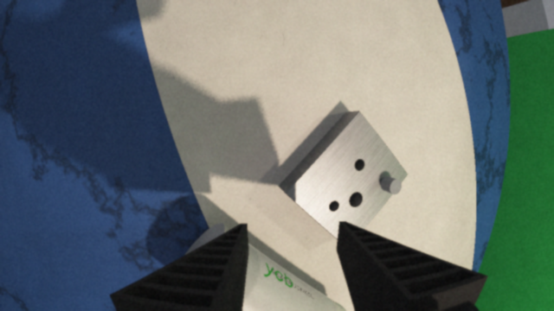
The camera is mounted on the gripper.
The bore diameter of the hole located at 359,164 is 0.009 m.
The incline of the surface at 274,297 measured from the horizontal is 44°.
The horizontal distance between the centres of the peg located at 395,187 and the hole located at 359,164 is 0.031 m.
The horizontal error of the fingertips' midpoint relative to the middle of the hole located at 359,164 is 0.069 m.
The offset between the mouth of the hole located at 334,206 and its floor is 0.009 m.
